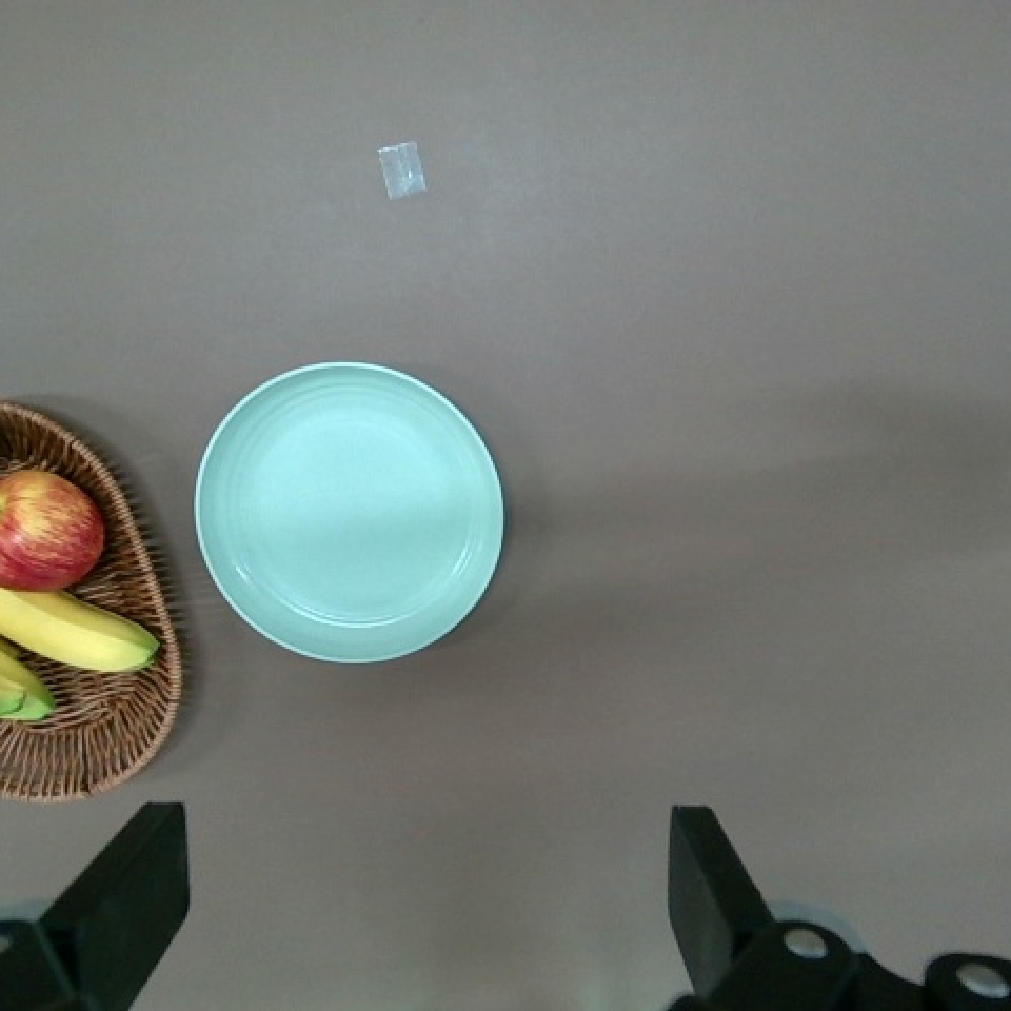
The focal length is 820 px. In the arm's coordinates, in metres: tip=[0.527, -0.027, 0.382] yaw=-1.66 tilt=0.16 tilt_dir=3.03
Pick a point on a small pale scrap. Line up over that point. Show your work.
Small pale scrap: at (403, 173)
Going straight down, the gripper lands at: (467, 468)
Gap right in the picture ≈ -0.034 m
Gap up in the picture ≈ 0.183 m
Picture right, in the arm's axes = (cos(yaw), sin(yaw)) = (cos(-1.66), sin(-1.66)) = (-0.089, -0.996)
Picture up, in the arm's axes = (-sin(yaw), cos(yaw)) = (0.996, -0.089)
Move = gap right × picture right + gap up × picture up = -0.034 × (-0.089, -0.996) + 0.183 × (0.996, -0.089) = (0.185, 0.018) m
Goal = tip + move = (0.527, -0.027) + (0.185, 0.018) = (0.712, -0.009) m
Length of the move = √(0.185² + 0.018²) = 0.186 m
Lined up before the move (within 0.02 m)? 0.186 ≥ 0.02, so no
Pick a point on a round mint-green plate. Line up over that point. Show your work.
Round mint-green plate: at (346, 489)
Going straight down, the gripper lands at: (467, 468)
Gap right in the picture ≈ -0.080 m
Gap up in the picture ≈ -0.014 m
Picture right, in the arm's axes = (cos(yaw), sin(yaw)) = (cos(-1.66), sin(-1.66)) = (-0.089, -0.996)
Picture up, in the arm's axes = (-sin(yaw), cos(yaw)) = (0.996, -0.089)
Move = gap right × picture right + gap up × picture up = -0.080 × (-0.089, -0.996) + (-0.014) × (0.996, -0.089) = (-0.007, 0.081) m
Goal = tip + move = (0.527, -0.027) + (-0.007, 0.081) = (0.520, 0.054) m
Length of the move = √((-0.007)² + 0.081²) = 0.081 m
Lined up before the move (within 0.02 m)? 0.081 ≥ 0.02, so no
